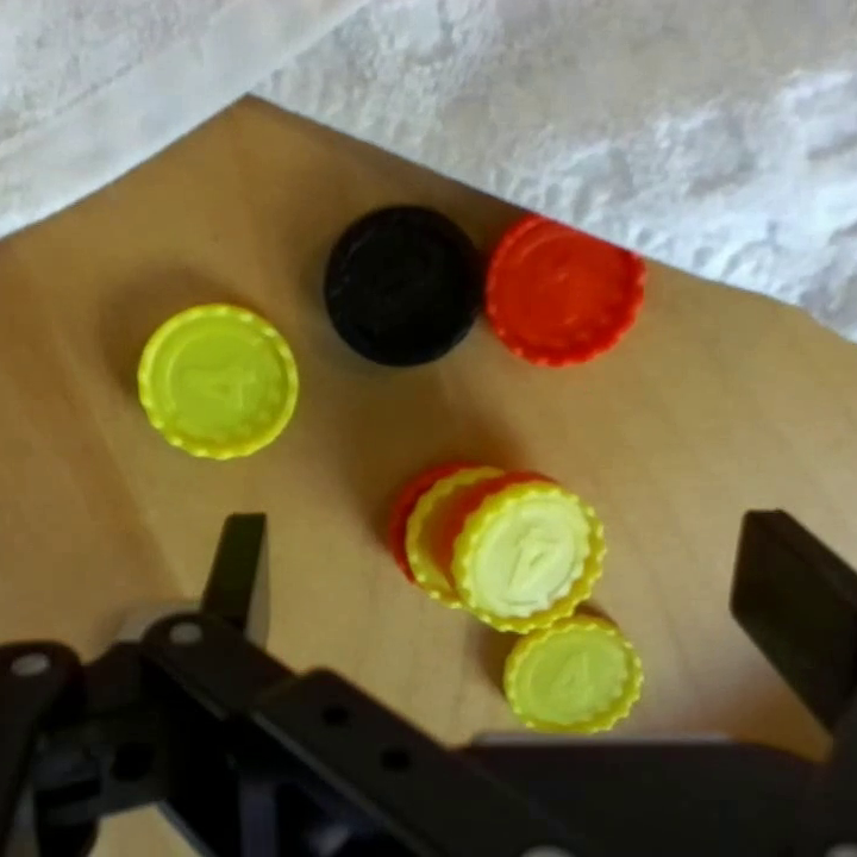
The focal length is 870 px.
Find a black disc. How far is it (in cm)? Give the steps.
Position in the image: (402, 285)
Edges: (343, 339), (463, 231)
Apparent span = sqrt((463 - 343)^2 + (339 - 231)^2) = 161 px
Physical span ≈ 3.1 cm
Distance from the camera = focal length * physical span / apparent span = 870 * 3.1 / 161 = 16.8 cm
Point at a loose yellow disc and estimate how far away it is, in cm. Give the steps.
Position in the image: (574, 676)
Edges: (509, 706), (638, 654)
Apparent span = sqrt((638 - 509)^2 + (706 - 654)^2) = 139 px
Physical span ≈ 3.2 cm
Distance from the camera = focal length * physical span / apparent span = 870 * 3.2 / 139 = 20.0 cm
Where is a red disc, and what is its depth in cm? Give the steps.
Position in the image: (563, 292)
Edges: (487, 269), (630, 328)
Apparent span = sqrt((630 - 487)^2 + (328 - 269)^2) = 155 px
Physical span ≈ 3.1 cm
Distance from the camera = focal length * physical span / apparent span = 870 * 3.1 / 155 = 17.4 cm
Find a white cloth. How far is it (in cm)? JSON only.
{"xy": [648, 131], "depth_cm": 15.0}
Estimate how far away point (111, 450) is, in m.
0.18
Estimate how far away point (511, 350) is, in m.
0.17
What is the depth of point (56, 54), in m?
0.15
